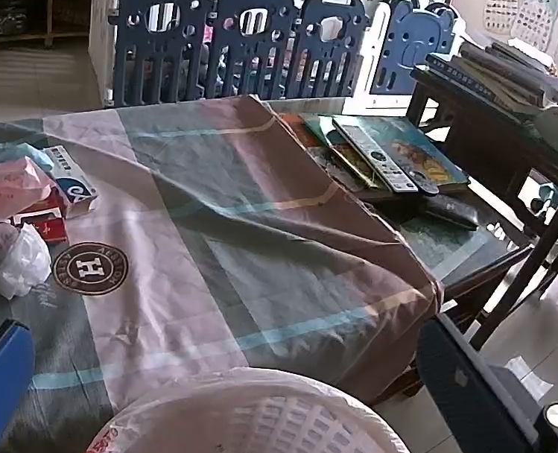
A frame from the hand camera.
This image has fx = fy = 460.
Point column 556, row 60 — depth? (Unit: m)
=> Around 2.938 metres.
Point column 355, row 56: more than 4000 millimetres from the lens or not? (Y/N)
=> N.
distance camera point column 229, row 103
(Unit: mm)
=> Around 865 millimetres.
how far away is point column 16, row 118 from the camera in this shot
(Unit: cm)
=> Around 158.3 centimetres.
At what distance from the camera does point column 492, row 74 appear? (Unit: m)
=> Around 0.950 metres.
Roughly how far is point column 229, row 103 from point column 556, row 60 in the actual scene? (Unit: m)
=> Around 3.248 metres.
